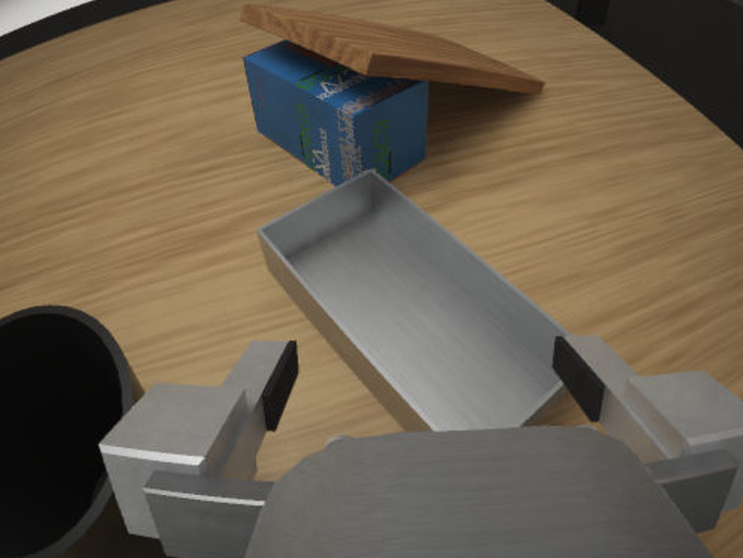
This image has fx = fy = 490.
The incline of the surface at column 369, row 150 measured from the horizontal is 90°.
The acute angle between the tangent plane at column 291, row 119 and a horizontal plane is 90°.
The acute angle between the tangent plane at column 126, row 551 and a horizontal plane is 82°.
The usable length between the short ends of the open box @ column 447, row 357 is 13.6 cm.
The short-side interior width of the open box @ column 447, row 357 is 6.3 cm.
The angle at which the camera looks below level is 52°.
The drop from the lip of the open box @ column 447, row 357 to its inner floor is 2.8 cm.
